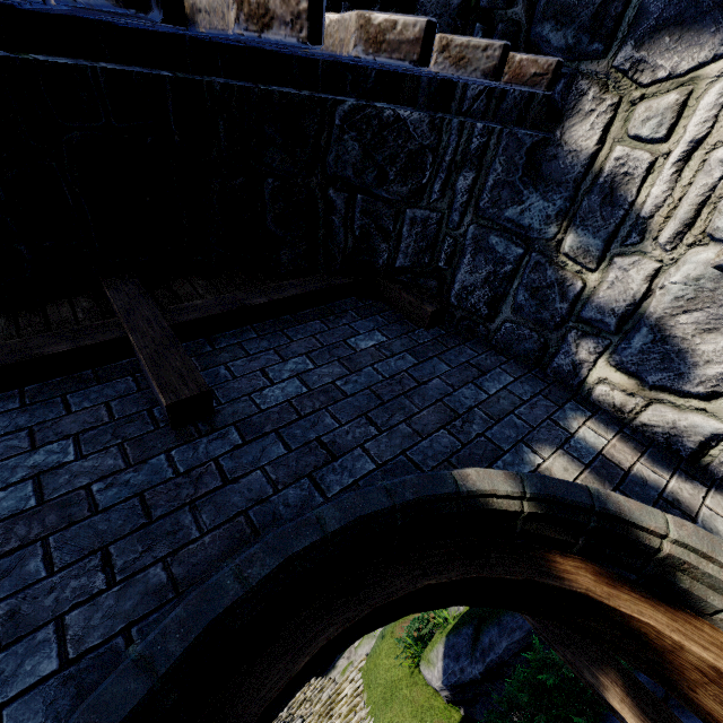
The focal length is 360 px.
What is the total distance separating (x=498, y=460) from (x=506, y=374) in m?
0.92

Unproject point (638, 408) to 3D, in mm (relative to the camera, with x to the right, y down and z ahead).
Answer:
(1963, 332, 2559)

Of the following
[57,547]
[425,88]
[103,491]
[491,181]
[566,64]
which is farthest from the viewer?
[425,88]

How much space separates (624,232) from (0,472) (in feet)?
12.3

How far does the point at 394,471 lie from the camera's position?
206 centimetres

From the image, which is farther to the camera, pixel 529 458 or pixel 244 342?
pixel 244 342

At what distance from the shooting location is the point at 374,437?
2.24 m

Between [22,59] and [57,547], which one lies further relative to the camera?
[22,59]

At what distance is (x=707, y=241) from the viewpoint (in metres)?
2.02

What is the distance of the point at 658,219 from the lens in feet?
7.08

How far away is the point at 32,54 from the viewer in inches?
87.7

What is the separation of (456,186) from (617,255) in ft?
4.01

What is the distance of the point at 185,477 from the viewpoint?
1876 mm

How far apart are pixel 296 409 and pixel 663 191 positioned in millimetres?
2545

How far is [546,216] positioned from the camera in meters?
2.58

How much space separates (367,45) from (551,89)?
1.14 m

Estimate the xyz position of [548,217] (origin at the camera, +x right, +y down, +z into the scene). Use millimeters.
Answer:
(1328, -1023, 2568)

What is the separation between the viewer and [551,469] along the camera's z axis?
87.5 inches

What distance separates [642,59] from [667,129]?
40 cm

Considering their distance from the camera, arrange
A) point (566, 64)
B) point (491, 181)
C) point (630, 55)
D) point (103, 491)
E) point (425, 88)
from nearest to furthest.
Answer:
1. point (103, 491)
2. point (630, 55)
3. point (566, 64)
4. point (491, 181)
5. point (425, 88)

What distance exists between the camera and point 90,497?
173 centimetres

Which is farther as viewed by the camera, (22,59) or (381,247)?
(381,247)

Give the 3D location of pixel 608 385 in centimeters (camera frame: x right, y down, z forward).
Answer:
(182, 18, 267)
